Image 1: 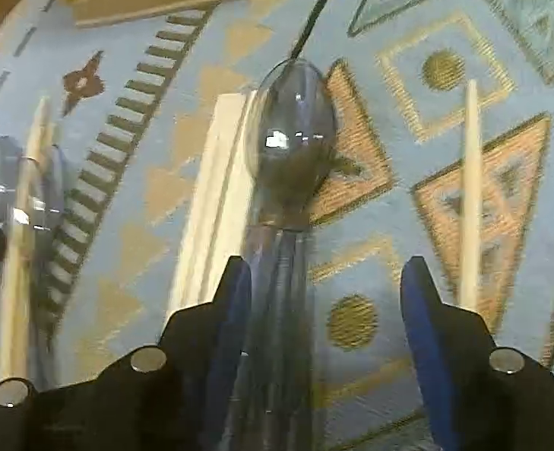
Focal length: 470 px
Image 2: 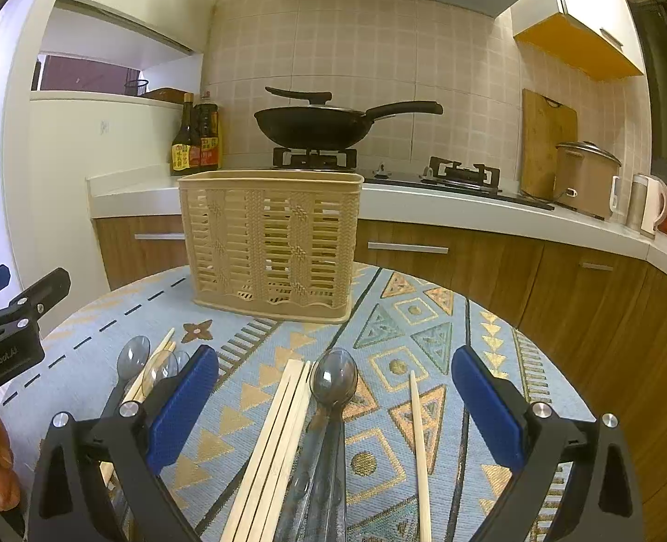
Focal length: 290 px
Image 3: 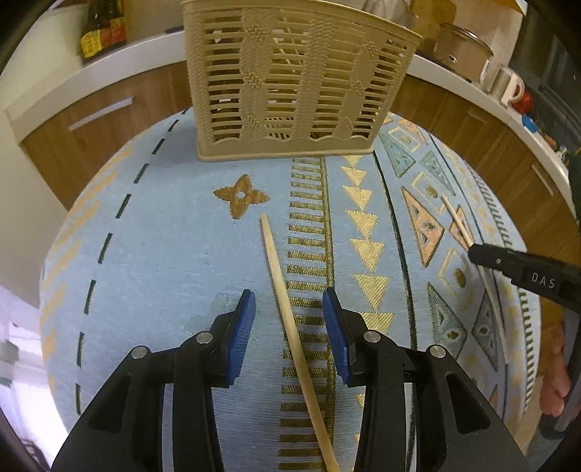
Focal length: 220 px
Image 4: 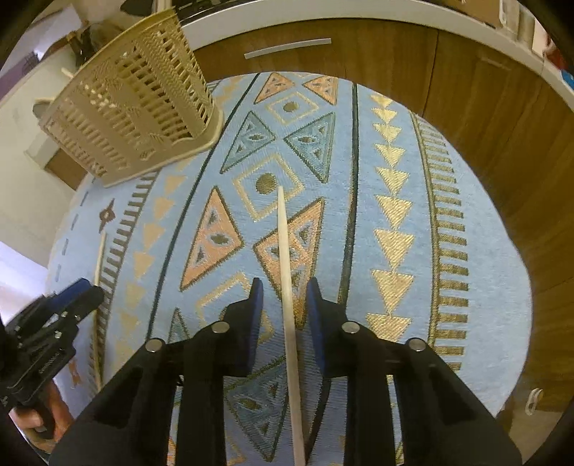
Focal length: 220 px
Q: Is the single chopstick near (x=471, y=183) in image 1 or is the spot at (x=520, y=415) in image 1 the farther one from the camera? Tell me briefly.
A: The single chopstick near (x=471, y=183) in image 1 is the more distant one.
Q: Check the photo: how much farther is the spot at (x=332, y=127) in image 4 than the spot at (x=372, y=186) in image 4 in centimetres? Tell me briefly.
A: Roughly 3.1 centimeters.
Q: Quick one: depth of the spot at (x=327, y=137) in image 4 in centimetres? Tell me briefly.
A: 17.7 centimeters or so.
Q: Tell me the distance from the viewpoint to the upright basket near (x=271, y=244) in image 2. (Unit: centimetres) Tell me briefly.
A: Looks like 26.6 centimeters.
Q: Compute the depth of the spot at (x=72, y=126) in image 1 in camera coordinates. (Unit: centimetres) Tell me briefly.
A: I'd say 24.1 centimeters.
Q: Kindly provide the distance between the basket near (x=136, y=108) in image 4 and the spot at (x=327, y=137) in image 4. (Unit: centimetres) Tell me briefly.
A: Best guess: 17.2 centimeters.
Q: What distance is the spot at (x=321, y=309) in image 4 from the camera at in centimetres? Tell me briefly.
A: Roughly 9.1 centimeters from the viewpoint.
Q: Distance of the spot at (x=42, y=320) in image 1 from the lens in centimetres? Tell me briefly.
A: Around 20.9 centimeters.
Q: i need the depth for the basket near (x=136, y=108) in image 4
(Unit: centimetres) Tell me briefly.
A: Maybe 13.4 centimeters.
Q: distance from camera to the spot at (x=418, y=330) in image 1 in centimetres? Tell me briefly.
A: The camera is 10.2 centimeters from the spot at (x=418, y=330) in image 1.
